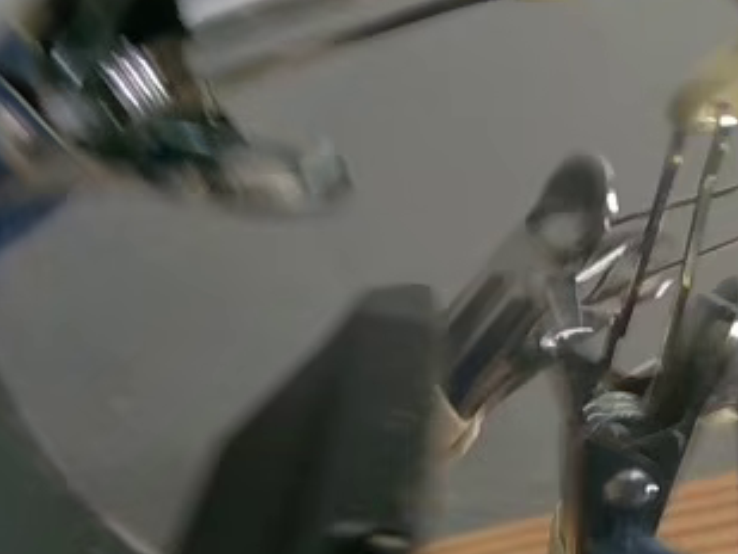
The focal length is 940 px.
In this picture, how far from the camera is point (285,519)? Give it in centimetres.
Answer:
6.6 centimetres
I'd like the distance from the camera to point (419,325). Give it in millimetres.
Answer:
88 millimetres
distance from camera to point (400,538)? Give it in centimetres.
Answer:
6.4 centimetres
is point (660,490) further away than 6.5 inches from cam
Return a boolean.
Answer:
False
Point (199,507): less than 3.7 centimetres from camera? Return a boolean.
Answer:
False
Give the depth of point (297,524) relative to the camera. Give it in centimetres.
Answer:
6.5 centimetres
